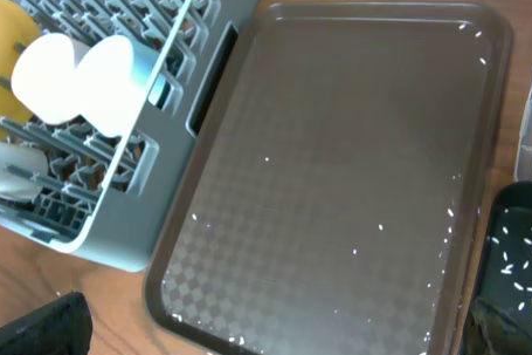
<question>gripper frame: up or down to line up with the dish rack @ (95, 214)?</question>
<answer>down</answer>
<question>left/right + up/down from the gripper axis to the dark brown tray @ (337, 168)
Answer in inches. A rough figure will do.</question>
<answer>3 inches right, then 3 inches down</answer>
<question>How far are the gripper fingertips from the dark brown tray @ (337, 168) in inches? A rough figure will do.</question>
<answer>roughly 12 inches</answer>
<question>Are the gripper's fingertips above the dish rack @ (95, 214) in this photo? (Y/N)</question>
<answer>N</answer>
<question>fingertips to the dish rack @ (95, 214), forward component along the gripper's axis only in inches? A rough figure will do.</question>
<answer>roughly 9 inches</answer>
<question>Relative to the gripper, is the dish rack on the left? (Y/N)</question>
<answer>Y</answer>
